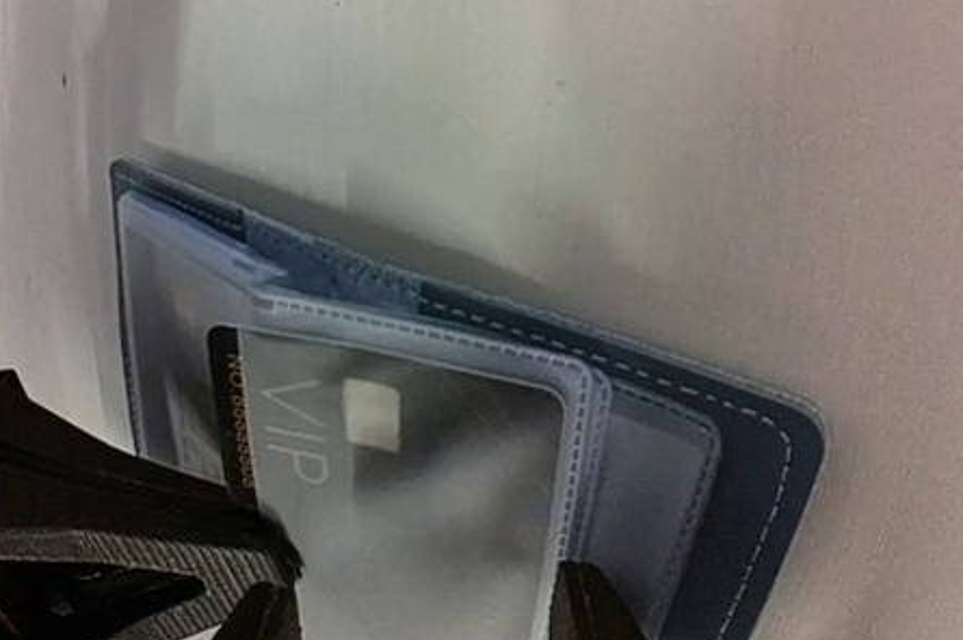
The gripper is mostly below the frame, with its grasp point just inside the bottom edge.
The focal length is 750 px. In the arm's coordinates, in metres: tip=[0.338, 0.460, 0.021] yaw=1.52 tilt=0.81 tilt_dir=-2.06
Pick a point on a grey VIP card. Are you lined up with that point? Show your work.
Grey VIP card: at (427, 517)
Going straight down, the gripper lands at: (465, 577)
Offset right in the image ≈ -0.006 m
Offset up in the image ≈ 0.009 m
Image right, in the arm's axes = (cos(yaw), sin(yaw)) = (cos(1.52), sin(1.52)) = (0.051, 0.999)
Image up, in the arm's axes = (-sin(yaw), cos(yaw)) = (-0.999, 0.051)
Move = offset right * image right + offset up * image up = -0.006 * (0.051, 0.999) + 0.009 * (-0.999, 0.051) = (-0.009, -0.006) m
Target = tip + move = (0.338, 0.460) + (-0.009, -0.006) = (0.329, 0.454) m
Distance to move = sqrt((-0.009)^2 + (-0.006)^2) = 0.011 m
Lined up (within 0.02 m)? 0.011 < 0.02, so yes
